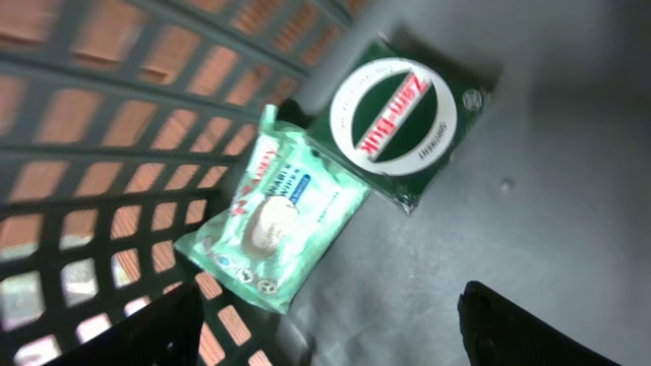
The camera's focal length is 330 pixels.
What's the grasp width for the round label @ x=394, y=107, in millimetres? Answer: My estimate is 58 millimetres.
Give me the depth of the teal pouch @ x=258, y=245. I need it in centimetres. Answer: It's 19.4 centimetres away.
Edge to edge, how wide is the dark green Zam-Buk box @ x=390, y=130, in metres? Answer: My estimate is 0.060 metres.
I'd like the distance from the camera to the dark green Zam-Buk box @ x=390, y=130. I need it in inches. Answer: That's 6.1 inches.
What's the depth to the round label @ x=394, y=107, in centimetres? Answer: I'd estimate 15.5 centimetres.
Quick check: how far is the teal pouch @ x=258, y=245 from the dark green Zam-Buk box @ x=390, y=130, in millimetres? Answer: Somewhere around 101 millimetres.
